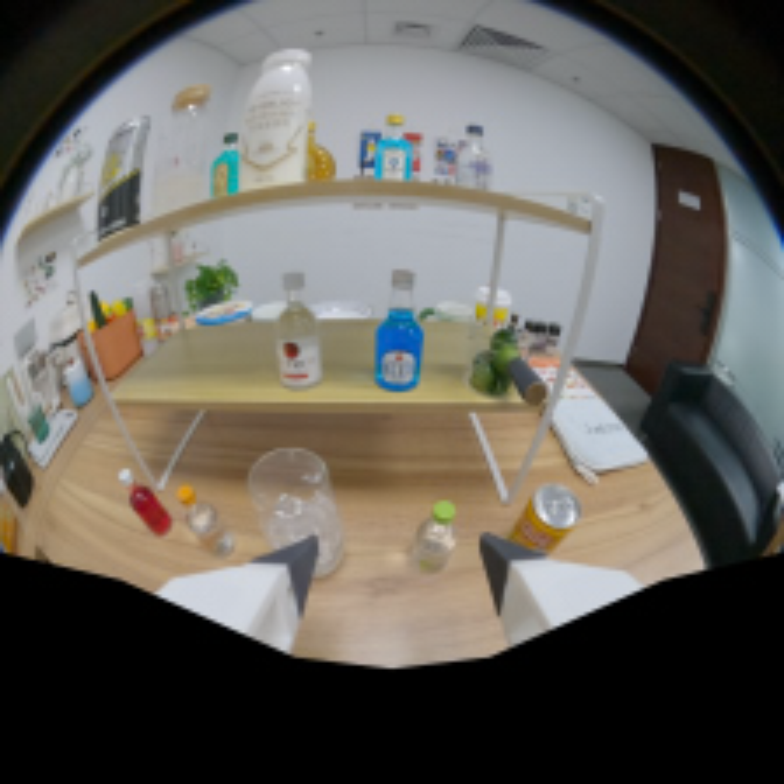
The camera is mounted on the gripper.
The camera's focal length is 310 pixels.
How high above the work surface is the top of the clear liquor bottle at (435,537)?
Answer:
9.9 cm
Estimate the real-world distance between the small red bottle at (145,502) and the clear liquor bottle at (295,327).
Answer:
26.8 cm
